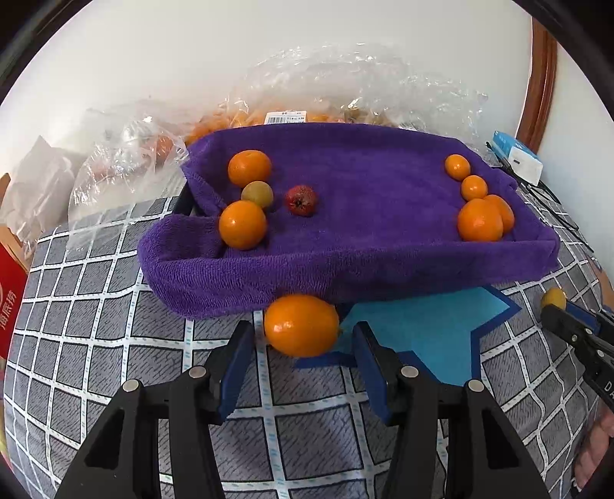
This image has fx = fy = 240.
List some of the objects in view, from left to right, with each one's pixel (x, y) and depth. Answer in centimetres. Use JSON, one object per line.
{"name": "orange fruit", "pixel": [242, 225], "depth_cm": 13.7}
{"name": "orange fruit", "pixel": [246, 167], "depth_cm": 18.1}
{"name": "orange fruit", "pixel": [296, 325], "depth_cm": 10.1}
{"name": "red round fruit", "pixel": [301, 200], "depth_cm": 16.2}
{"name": "purple towel", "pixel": [359, 212], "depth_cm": 17.9}
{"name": "clear plastic bag", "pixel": [368, 84], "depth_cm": 28.1}
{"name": "orange fruit", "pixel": [456, 166], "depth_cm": 21.6}
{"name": "orange fruit", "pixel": [473, 187], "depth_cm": 18.5}
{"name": "orange fruit", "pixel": [480, 220], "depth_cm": 13.8}

